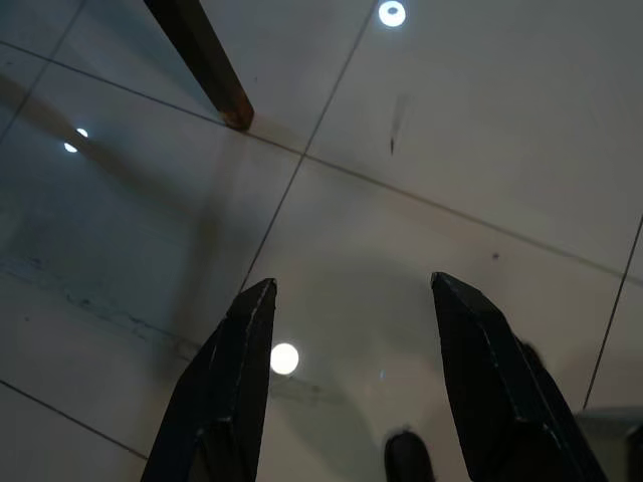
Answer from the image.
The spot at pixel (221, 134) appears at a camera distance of 0.752 m.
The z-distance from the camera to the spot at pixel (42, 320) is 0.758 m.
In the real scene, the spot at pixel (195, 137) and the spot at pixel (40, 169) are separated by 0.308 m, point to point.
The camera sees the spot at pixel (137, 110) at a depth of 0.778 m.
